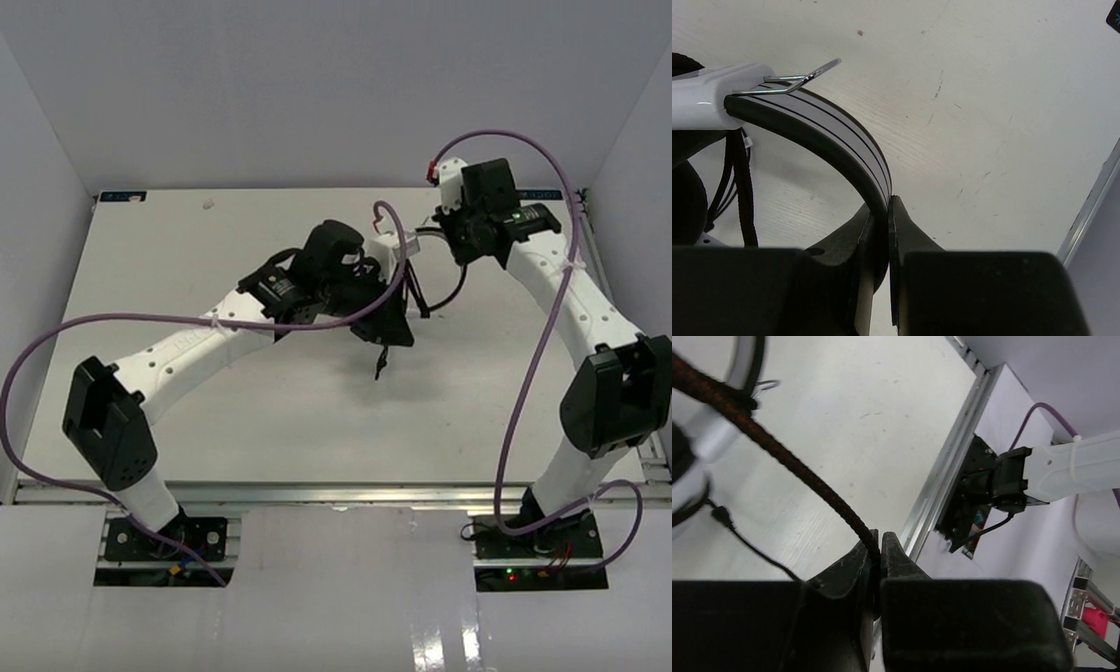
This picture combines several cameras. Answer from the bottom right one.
how far do I still have to push forward to be even with the white ear cup at (703, 441)
(in centimeters) Reply in plain English.
The white ear cup at (703, 441) lies ahead of the gripper tips, along the gripper axis, by 4.1 centimetres.
how far ahead along the gripper direction is the metal rail at (948, 469)
(in centimeters) Reply in plain English.
The axial distance from the jaws to the metal rail at (948, 469) is 28.7 centimetres.
Is the metal rail at (948, 469) found on the right side of the jaws from the camera's view? Return a boolean.
True
Relative to the gripper, how far over to the left or right is the white ear cup at (703, 441) in centimeters? Reply in plain English.
Measured left/right from the fingertips, the white ear cup at (703, 441) sits 9.9 centimetres left.
